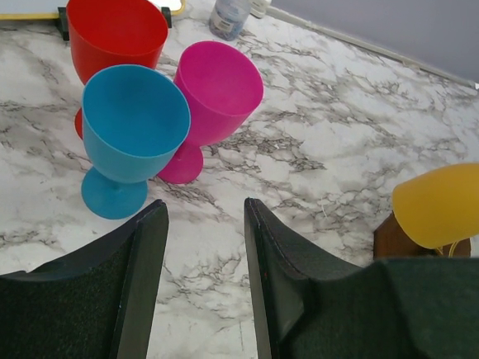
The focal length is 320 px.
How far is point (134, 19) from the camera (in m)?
0.306
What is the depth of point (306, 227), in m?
0.455
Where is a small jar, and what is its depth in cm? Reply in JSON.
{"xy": [231, 10], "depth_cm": 52.5}
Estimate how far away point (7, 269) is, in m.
0.308
